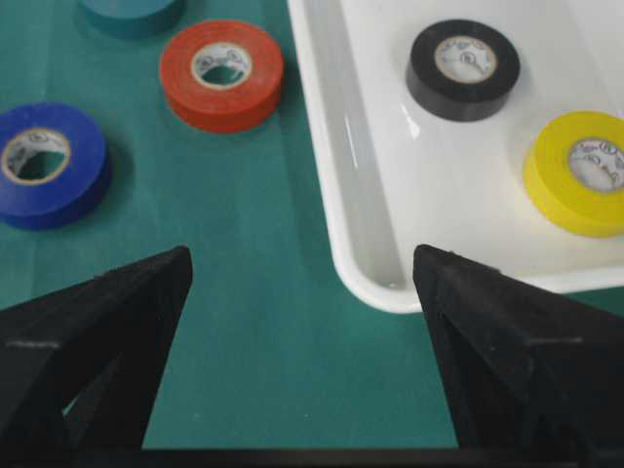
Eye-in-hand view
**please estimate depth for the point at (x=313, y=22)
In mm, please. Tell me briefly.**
Maybe 379 mm.

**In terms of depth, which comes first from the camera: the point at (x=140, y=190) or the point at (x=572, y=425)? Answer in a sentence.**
The closer one is the point at (x=572, y=425).

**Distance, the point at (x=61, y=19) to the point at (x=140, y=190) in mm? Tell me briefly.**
Estimated: 140 mm.

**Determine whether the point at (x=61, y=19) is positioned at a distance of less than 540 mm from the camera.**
yes

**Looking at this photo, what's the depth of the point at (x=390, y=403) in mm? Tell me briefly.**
Maybe 308 mm.

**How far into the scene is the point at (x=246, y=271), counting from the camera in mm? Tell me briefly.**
335 mm or so.

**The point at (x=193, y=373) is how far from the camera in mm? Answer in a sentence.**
That's 310 mm.

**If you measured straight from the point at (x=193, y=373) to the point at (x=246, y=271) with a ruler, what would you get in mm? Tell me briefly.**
About 60 mm, straight-line.

